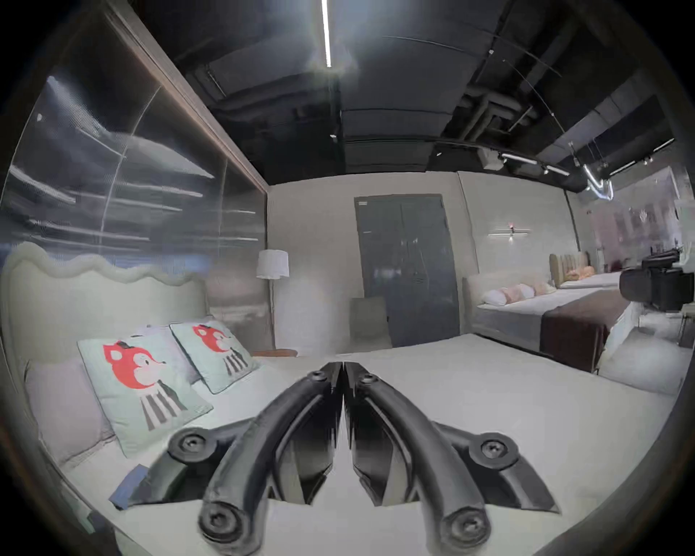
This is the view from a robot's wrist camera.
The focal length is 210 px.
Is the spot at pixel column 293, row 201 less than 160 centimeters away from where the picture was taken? No.
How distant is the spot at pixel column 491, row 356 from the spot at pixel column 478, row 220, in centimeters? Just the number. 289.5
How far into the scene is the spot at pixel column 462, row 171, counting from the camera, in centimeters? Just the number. 300.4
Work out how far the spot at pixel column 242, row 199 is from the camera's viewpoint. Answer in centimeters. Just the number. 225.8
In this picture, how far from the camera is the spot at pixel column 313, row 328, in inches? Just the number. 110.8
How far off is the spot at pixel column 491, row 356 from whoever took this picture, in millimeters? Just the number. 827
